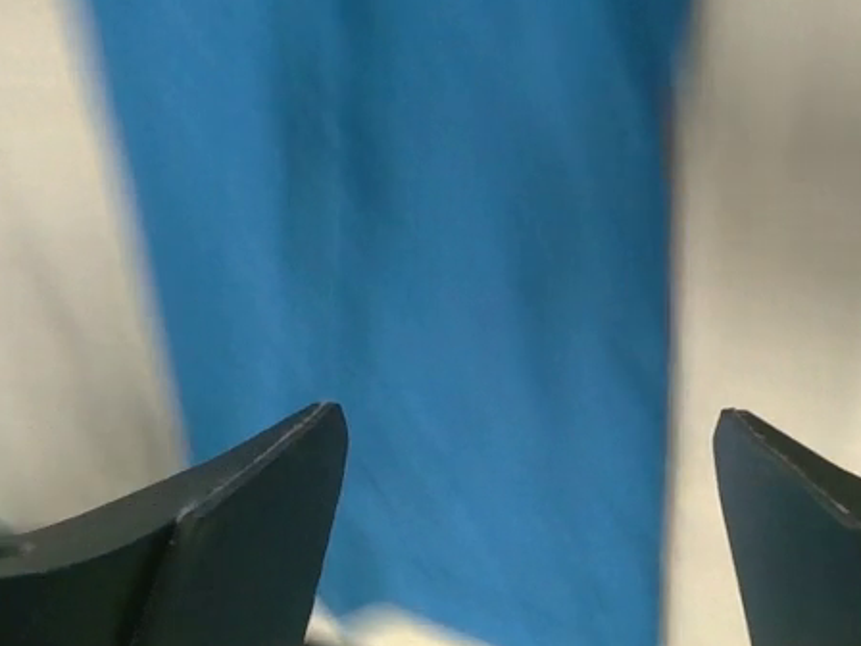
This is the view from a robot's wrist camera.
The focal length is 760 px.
<question>How far in the gripper's pointing direction does the blue cloth at [389, 81] lie beyond the fingertips? Round it.</question>
<answer>about 10 cm</answer>
<question>How much do the fingers need to go left or right to get in line with the blue cloth at [389, 81]? Round it.</question>
<answer>left by 4 cm</answer>
